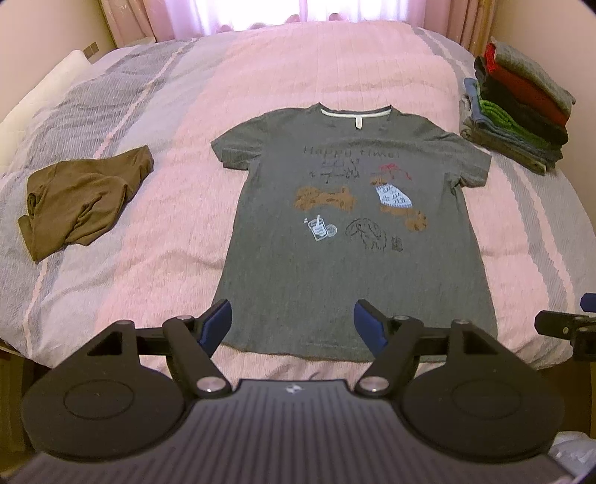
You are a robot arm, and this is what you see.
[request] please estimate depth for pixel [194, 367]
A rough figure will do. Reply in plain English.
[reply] Pixel [194, 367] lies at roughly 7 cm from the camera.
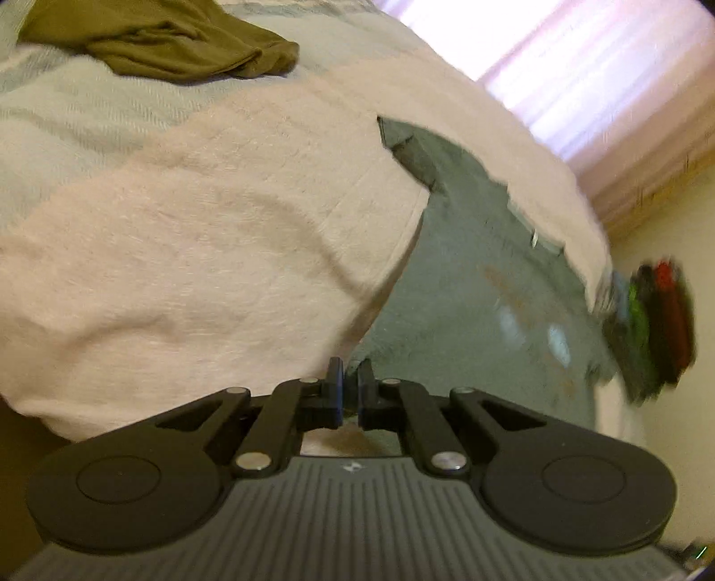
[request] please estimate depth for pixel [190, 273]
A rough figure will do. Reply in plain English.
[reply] Pixel [190, 273] lies at roughly 20 cm from the camera.
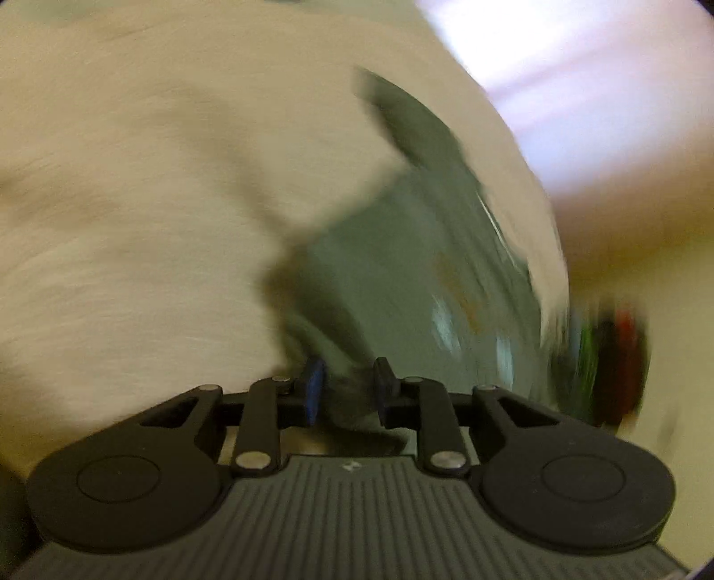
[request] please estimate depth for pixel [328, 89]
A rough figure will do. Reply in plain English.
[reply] Pixel [328, 89] lies at roughly 29 cm from the camera.
